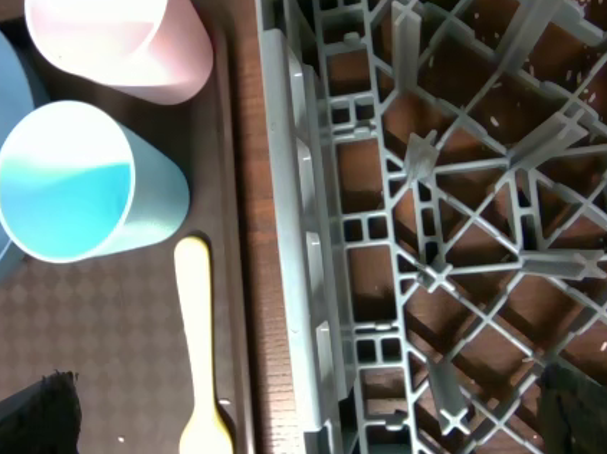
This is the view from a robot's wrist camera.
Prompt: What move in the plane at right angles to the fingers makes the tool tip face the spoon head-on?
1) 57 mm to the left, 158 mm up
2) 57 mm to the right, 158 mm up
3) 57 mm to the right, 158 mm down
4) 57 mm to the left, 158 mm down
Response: 4

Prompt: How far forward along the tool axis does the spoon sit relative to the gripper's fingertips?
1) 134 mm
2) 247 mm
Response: 1

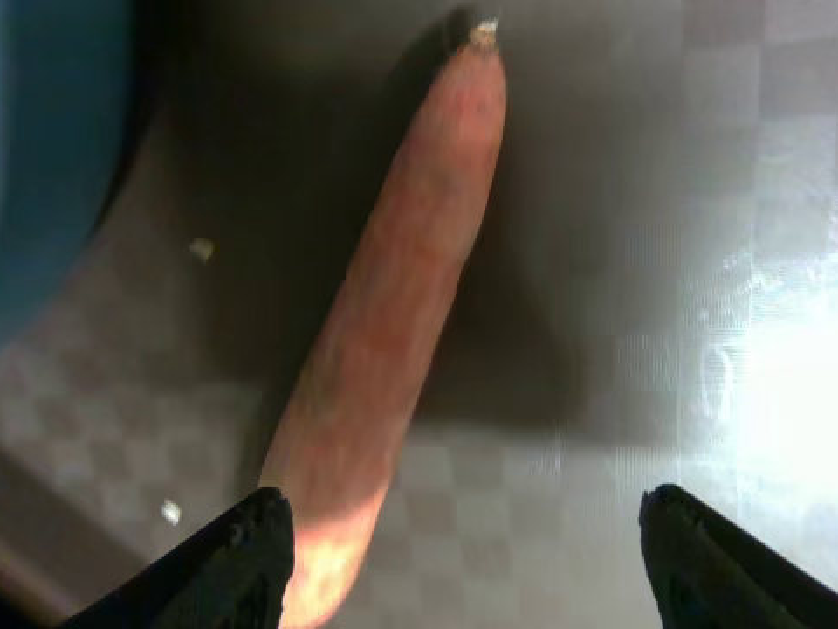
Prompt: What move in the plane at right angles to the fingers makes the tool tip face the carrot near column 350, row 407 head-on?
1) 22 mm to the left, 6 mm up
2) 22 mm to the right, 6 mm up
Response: 1

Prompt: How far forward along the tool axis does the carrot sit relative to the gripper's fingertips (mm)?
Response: 23 mm

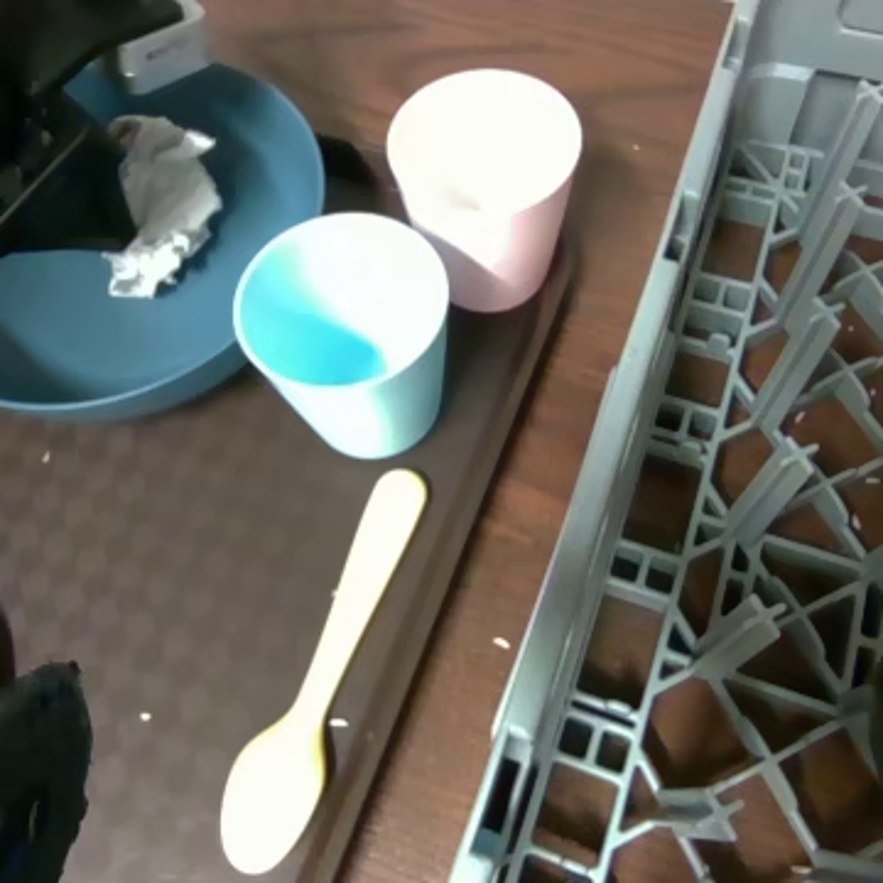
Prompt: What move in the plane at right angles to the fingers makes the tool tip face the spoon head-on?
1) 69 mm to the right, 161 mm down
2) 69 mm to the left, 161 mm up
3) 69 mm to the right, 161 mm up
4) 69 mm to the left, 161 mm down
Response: 4

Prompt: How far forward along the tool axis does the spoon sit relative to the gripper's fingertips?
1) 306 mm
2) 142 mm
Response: 2

